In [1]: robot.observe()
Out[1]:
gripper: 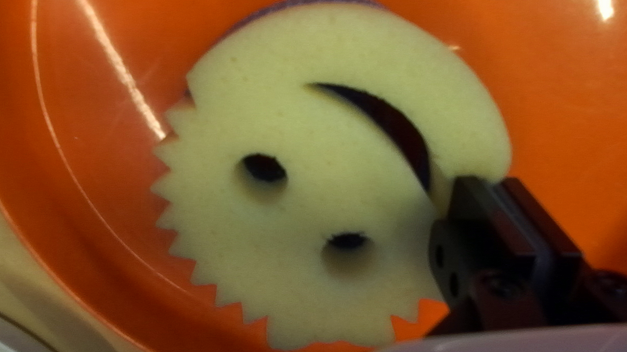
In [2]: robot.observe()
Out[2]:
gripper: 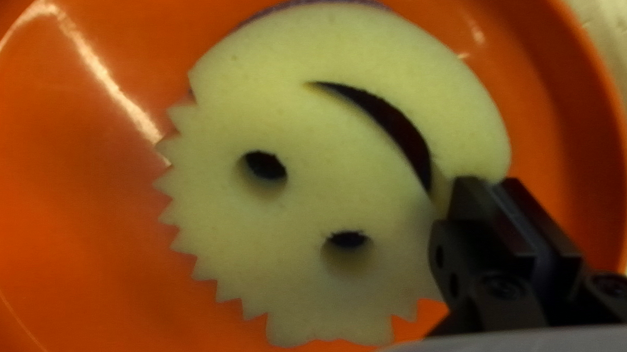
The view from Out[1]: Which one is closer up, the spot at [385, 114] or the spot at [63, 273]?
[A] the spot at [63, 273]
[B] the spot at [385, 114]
[B]
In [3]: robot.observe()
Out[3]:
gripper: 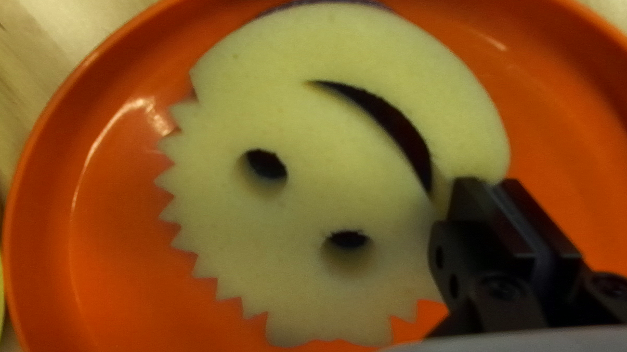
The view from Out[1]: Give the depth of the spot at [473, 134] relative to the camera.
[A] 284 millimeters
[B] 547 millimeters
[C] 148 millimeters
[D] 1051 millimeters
[C]
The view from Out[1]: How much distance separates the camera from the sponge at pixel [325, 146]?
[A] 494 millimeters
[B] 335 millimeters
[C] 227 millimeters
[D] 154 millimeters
[D]
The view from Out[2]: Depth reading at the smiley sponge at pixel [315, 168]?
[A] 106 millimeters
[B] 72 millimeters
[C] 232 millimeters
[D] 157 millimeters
[D]
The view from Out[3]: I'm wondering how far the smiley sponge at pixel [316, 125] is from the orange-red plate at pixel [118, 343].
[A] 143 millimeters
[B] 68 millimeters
[A]
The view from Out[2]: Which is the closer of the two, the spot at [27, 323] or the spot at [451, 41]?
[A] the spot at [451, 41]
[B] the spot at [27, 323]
[A]
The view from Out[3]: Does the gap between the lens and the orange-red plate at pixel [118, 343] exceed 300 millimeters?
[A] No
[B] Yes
[A]
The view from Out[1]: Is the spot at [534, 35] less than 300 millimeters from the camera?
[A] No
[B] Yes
[B]
